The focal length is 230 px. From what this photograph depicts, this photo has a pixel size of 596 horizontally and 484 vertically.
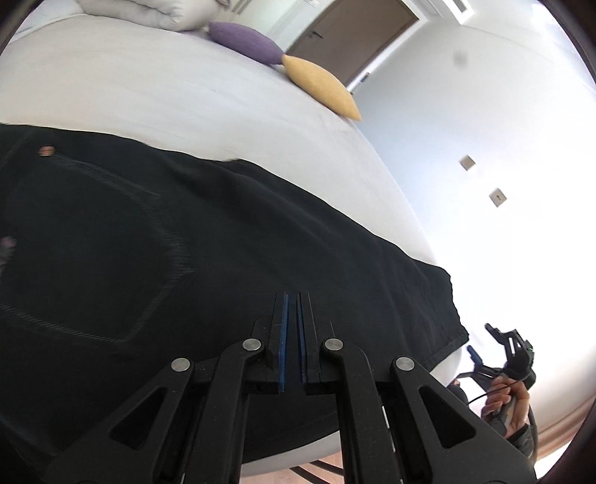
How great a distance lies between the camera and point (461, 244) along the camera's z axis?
4.133 feet

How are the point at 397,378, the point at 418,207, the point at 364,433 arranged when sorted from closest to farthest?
the point at 364,433 → the point at 397,378 → the point at 418,207

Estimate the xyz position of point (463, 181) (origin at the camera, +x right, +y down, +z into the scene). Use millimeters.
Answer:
(1218, -426, 1313)

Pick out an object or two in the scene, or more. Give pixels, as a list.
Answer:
- white duvet [148, 13]
- yellow cushion [322, 87]
- purple cushion [245, 40]
- white bed [148, 97]

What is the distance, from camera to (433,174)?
1520 millimetres

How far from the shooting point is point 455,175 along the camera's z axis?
1.364m

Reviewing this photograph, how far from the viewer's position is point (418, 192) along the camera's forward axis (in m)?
1.600

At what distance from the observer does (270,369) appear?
0.071 metres

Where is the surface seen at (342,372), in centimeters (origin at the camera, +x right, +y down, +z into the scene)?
(1.6, 4.4, 6.6)

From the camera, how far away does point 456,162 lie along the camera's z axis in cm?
137.4

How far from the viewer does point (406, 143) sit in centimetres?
179.3

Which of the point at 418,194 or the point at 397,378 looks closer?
the point at 397,378

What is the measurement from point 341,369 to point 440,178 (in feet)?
6.073

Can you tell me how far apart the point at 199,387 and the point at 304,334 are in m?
0.048

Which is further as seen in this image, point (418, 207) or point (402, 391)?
point (418, 207)

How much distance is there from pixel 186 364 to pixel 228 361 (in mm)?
16

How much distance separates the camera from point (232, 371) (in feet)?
0.210
